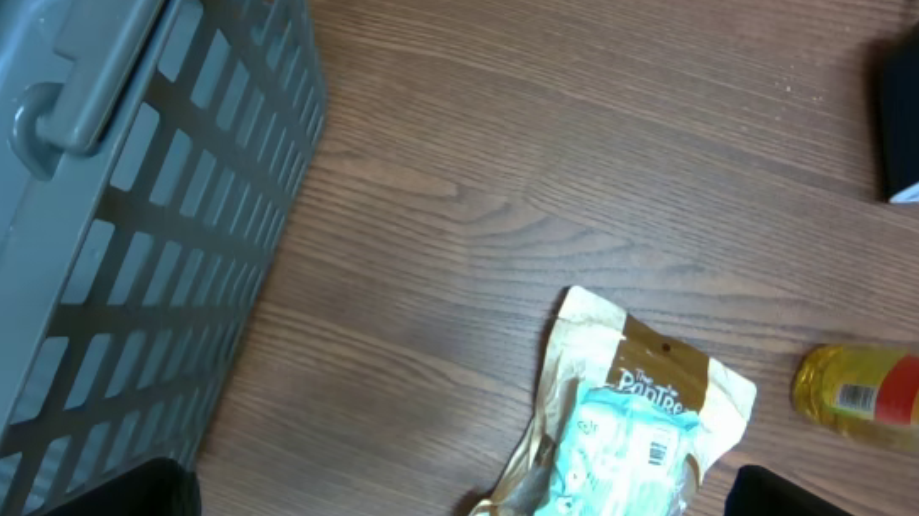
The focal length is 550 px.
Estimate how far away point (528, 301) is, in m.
0.395
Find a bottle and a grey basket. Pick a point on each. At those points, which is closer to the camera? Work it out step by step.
Bottle: pixel (896, 398), depth ~ 31.4 cm
Grey basket: pixel (22, 303), depth ~ 13.8 cm
Compare the depths: 13.8 < 31.4
Answer: grey basket
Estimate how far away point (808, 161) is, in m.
0.403
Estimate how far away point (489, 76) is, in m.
0.404
